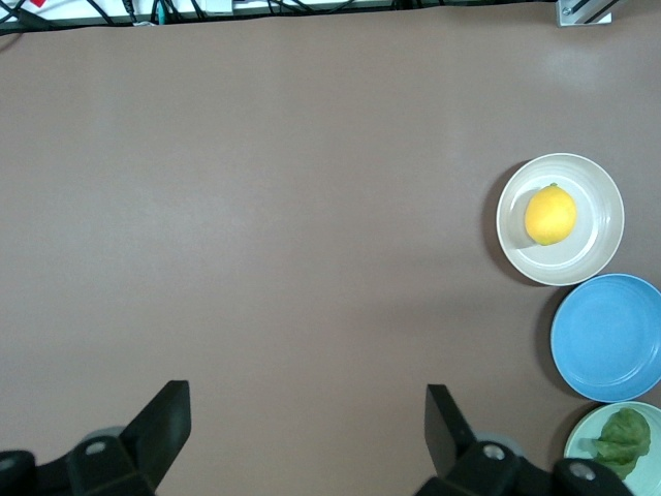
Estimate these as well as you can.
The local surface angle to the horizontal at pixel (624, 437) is 28 deg.
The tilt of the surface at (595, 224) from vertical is 78 deg.
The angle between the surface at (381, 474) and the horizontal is 0 deg.
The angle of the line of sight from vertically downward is 3 deg.
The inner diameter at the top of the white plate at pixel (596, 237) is 18.2 centimetres.
